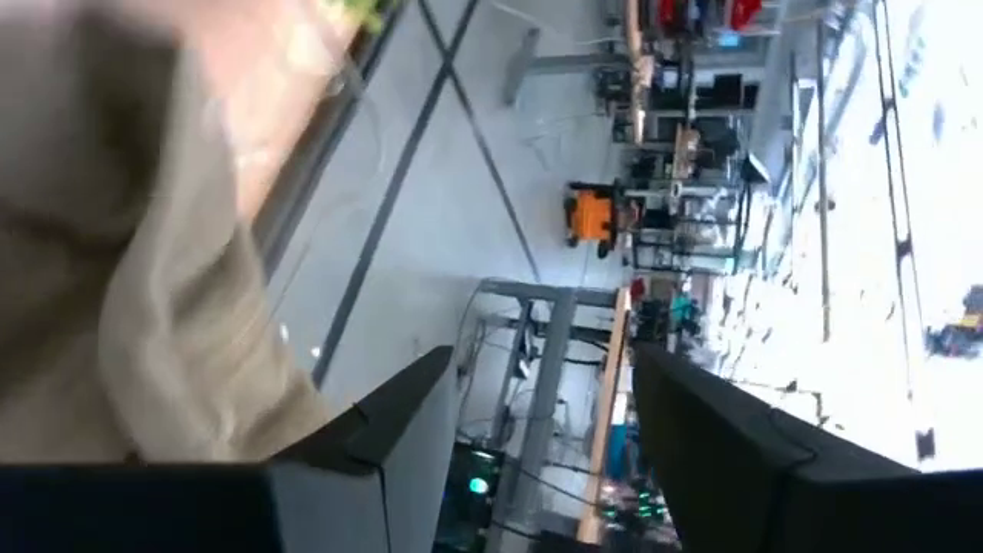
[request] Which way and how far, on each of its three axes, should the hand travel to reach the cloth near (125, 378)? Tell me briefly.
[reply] Move the gripper 18.1 centimeters left, 6.7 centimeters down and 10.1 centimeters forward.
